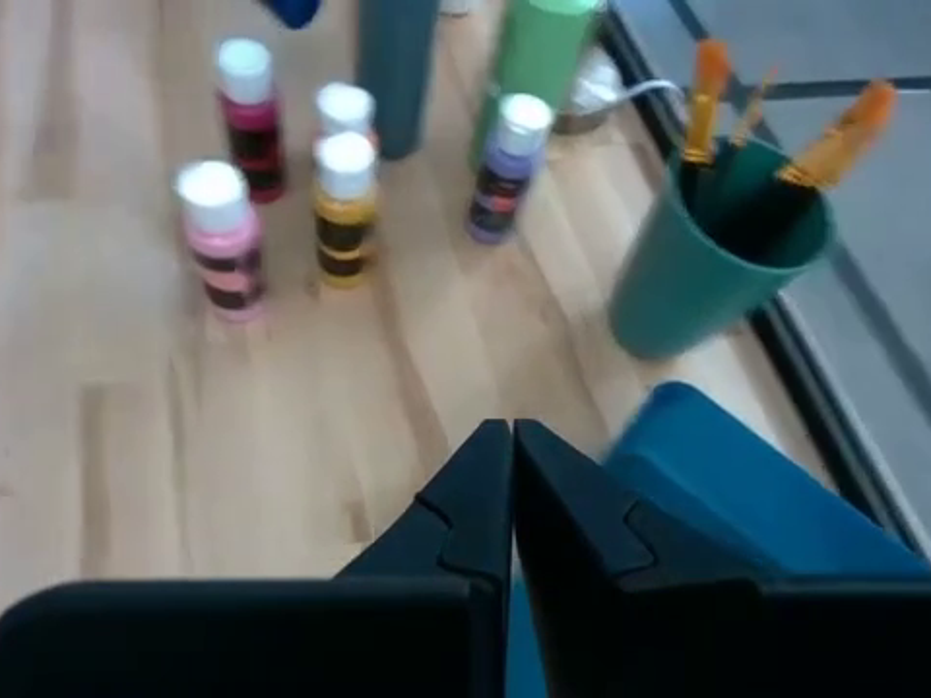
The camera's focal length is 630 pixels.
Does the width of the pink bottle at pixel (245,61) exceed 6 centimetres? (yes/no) No.
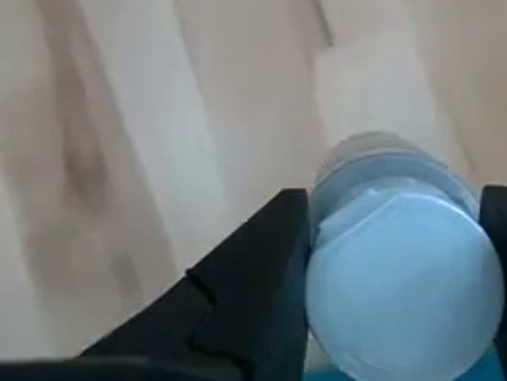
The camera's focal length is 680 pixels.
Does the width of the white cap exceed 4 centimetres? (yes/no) No.
